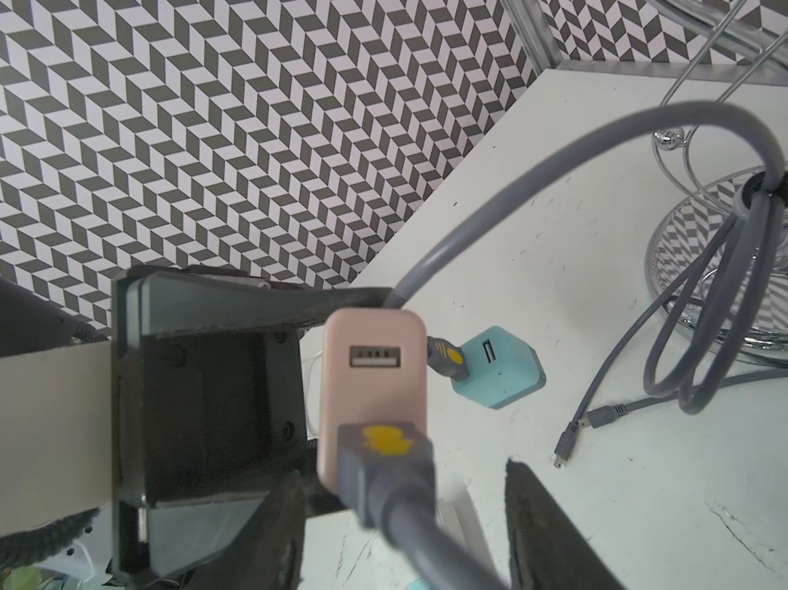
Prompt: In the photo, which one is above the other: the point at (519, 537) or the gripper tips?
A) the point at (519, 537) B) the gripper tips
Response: B

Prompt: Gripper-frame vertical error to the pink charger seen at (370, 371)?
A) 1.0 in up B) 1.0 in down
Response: A

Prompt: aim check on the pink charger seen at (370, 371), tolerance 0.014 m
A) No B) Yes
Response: A

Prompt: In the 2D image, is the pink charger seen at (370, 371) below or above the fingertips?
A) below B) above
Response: B

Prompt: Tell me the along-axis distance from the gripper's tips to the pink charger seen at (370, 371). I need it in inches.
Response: 0.4 in

